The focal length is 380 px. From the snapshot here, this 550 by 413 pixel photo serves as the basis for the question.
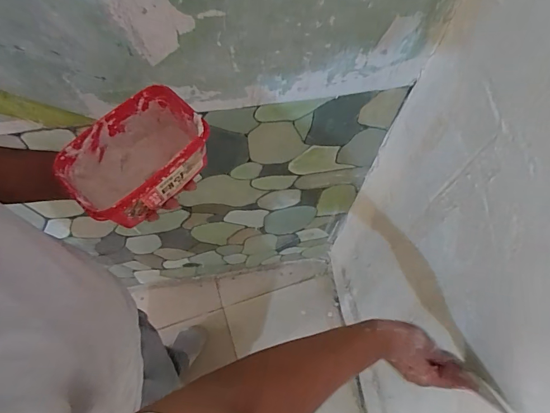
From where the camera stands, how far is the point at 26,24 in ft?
1.385

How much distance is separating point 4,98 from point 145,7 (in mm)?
249

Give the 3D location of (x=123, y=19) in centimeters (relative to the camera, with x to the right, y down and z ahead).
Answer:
(-17.5, -21.6, 43.8)

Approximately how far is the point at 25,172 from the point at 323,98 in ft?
1.469

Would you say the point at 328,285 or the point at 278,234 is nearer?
the point at 278,234

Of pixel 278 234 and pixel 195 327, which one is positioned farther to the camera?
pixel 195 327

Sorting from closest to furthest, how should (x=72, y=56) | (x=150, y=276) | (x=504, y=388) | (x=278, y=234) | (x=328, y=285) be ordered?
(x=72, y=56), (x=504, y=388), (x=278, y=234), (x=150, y=276), (x=328, y=285)

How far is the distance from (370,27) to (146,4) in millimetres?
288

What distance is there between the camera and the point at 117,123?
17.47 inches

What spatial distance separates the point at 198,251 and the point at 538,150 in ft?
3.233

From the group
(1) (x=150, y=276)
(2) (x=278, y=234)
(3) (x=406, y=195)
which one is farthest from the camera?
(1) (x=150, y=276)

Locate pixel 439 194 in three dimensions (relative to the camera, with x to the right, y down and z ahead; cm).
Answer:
(27.2, -2.0, 63.8)

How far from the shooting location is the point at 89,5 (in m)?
0.414

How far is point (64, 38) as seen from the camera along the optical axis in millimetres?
448

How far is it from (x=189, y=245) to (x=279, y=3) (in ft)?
2.732

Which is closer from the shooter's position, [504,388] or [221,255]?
[504,388]

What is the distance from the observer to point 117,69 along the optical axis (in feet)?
1.660

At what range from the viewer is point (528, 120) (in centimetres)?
42.2

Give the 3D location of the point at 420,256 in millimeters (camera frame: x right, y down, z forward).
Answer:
(274, 94, 728)

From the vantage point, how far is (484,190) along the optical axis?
51.5 centimetres

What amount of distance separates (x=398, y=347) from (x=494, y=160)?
0.268 m

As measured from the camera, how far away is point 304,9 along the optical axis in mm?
470

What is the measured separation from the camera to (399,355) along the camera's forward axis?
1.656 feet
